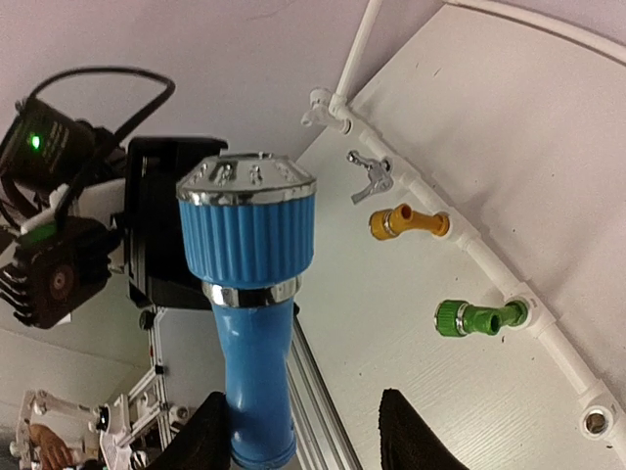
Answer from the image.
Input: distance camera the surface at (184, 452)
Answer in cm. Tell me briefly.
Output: The estimated depth of the surface at (184, 452) from the camera is 6.1 cm.
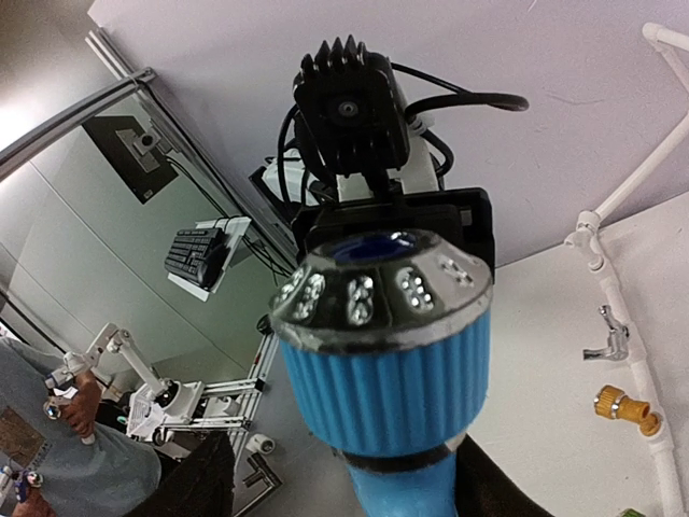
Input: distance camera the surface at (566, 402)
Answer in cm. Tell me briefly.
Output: The estimated depth of the surface at (566, 402) from the camera is 45.5 cm.
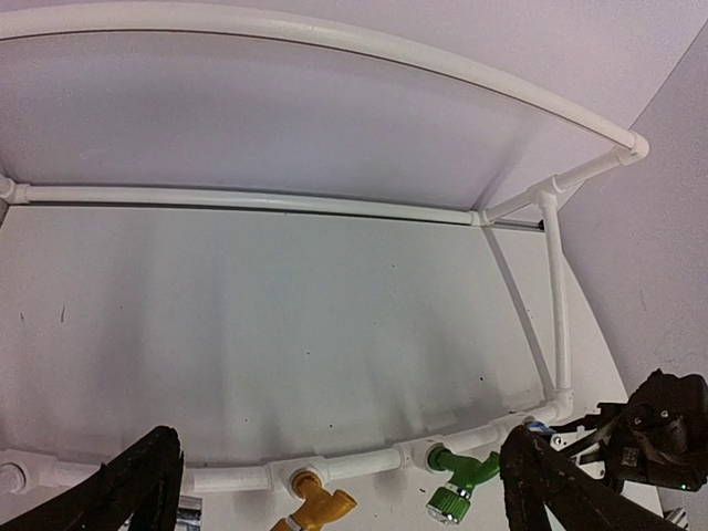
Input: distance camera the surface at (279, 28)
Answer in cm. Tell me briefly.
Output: The estimated depth of the surface at (279, 28) from the camera is 22.8 cm.
